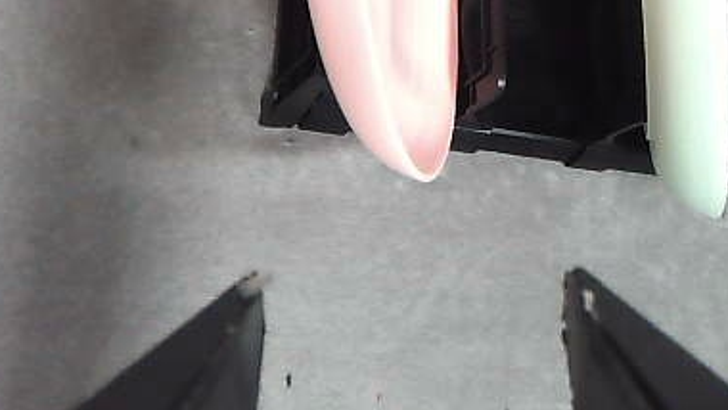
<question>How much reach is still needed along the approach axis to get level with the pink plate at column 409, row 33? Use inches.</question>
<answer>10.4 inches</answer>
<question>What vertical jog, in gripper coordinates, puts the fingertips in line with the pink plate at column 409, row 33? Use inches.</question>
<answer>down 1.6 inches</answer>
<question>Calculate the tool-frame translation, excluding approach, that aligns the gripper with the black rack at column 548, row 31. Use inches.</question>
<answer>right 2.8 inches; down 2.6 inches</answer>
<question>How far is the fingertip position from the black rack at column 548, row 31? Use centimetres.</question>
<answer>36.9 centimetres</answer>
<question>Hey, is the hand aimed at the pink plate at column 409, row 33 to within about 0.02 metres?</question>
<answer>no</answer>
